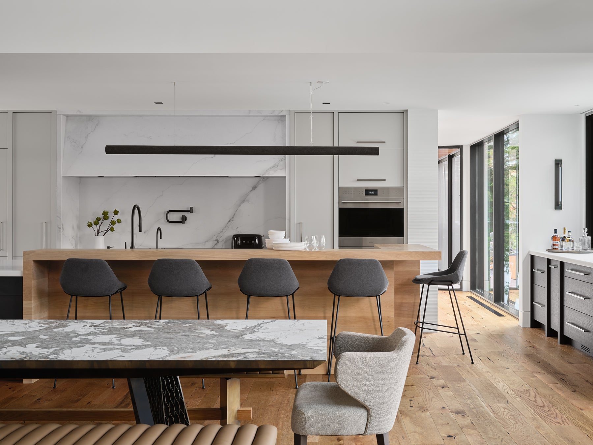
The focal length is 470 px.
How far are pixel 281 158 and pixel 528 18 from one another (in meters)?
2.84

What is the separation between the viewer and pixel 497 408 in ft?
10.0

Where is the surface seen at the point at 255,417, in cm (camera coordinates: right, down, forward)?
(-25, 122, 292)

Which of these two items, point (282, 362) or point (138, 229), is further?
point (138, 229)

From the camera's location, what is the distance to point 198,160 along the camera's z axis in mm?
5441

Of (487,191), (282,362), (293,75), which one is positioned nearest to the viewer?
(282,362)

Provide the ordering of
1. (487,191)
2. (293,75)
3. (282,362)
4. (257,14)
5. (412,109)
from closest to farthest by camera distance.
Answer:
(282,362) → (257,14) → (293,75) → (412,109) → (487,191)

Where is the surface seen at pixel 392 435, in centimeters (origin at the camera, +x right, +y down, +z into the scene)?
(55, 122, 268)

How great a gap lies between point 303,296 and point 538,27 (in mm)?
2642

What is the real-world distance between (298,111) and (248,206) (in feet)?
4.60

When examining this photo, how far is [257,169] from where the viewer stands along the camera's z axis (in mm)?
5406

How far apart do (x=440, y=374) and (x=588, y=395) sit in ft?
3.29

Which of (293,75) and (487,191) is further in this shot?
(487,191)

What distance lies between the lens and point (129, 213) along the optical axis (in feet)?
19.6

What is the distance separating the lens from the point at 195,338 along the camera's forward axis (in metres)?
1.86

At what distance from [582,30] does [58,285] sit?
4438 mm

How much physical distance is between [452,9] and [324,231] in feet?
9.14

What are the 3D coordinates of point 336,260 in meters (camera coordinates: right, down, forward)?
(0.32, 0.30, 3.71)

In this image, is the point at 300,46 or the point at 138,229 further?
the point at 138,229

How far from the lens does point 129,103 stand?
4980 mm

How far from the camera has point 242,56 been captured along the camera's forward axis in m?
3.49

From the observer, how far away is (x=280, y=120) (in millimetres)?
5441

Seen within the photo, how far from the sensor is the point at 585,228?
4941mm
